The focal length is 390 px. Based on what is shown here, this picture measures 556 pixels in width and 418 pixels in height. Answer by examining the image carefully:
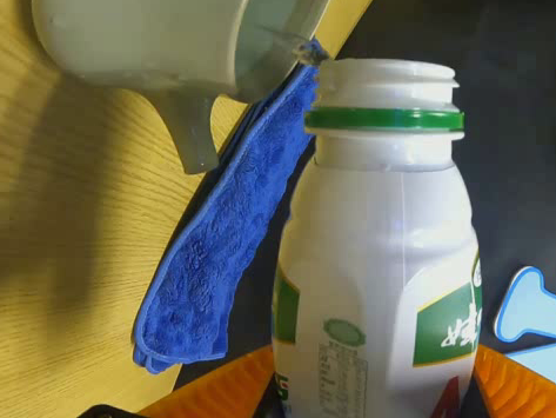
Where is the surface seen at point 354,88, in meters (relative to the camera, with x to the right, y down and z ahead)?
(0.016, -0.031, 0.079)

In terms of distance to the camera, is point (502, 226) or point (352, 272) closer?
point (352, 272)

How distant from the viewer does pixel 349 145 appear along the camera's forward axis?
8.0 centimetres

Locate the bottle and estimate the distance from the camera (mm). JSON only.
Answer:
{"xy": [379, 279], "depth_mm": 77}

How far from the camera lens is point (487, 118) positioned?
41.7 centimetres

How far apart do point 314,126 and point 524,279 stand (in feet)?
1.416

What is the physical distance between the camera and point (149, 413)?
0.092 m

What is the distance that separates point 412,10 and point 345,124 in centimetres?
53.3

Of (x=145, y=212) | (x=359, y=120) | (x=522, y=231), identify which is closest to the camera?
(x=359, y=120)

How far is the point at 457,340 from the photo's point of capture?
0.268 ft

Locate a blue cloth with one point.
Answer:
(226, 232)

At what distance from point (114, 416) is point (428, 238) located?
10.0cm

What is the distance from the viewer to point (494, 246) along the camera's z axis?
0.396m

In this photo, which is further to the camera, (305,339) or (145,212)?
(145,212)

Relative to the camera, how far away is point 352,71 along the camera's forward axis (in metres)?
0.079

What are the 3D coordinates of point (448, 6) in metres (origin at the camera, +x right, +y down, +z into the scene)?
(0.245, -0.355, 0.452)

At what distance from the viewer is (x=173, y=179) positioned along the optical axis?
0.922 feet

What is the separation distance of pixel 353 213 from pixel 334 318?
28 mm

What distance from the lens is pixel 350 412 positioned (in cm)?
8.8
